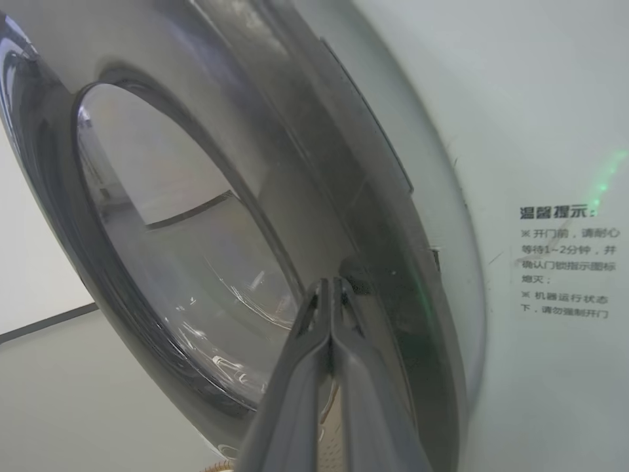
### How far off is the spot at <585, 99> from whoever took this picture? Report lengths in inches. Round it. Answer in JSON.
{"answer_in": 3}

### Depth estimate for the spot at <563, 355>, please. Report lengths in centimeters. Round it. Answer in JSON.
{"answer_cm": 12}

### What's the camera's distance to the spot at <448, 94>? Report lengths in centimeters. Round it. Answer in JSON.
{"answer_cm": 10}

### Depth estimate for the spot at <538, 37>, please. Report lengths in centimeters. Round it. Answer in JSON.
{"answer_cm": 8}

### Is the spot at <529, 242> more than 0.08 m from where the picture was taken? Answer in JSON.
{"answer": true}

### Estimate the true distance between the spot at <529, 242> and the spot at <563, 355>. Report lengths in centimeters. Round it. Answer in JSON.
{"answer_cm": 5}

